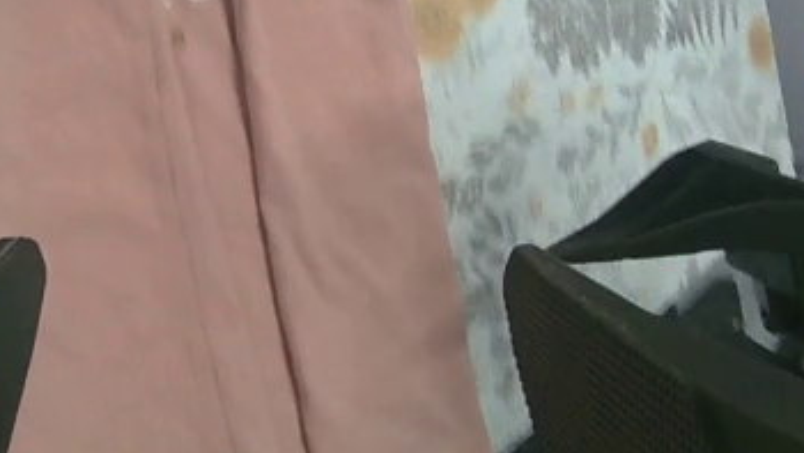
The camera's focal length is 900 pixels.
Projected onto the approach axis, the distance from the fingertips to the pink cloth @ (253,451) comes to 63 mm.
